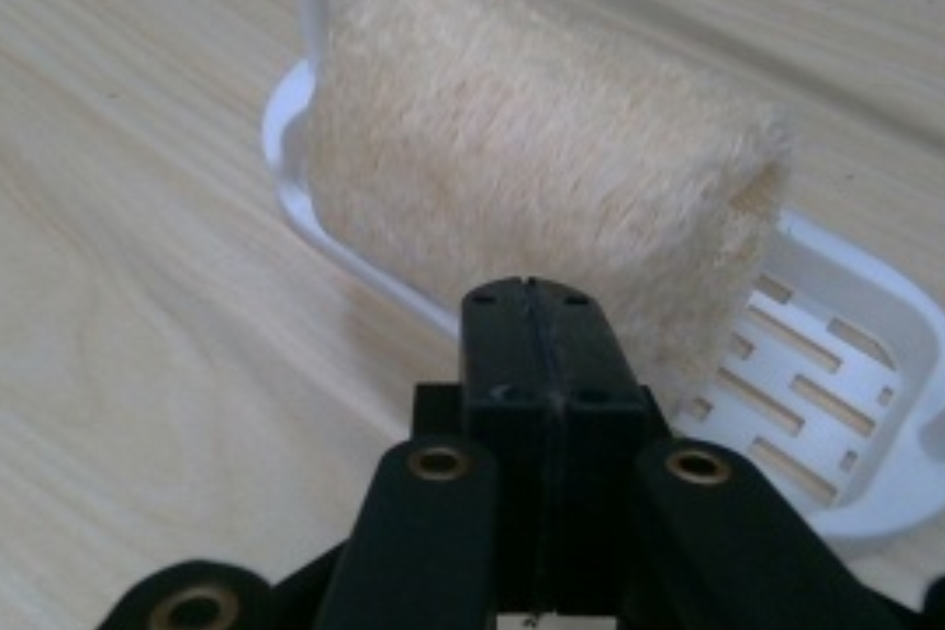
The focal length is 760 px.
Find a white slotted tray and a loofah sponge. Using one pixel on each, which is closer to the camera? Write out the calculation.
White slotted tray: at (848, 362), depth ≈ 15.8 cm
Loofah sponge: at (533, 148), depth ≈ 11.7 cm
Depths: 11.7 < 15.8
Closer to the camera: loofah sponge
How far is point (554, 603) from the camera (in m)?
0.079
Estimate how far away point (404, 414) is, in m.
0.155
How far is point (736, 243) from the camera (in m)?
0.131
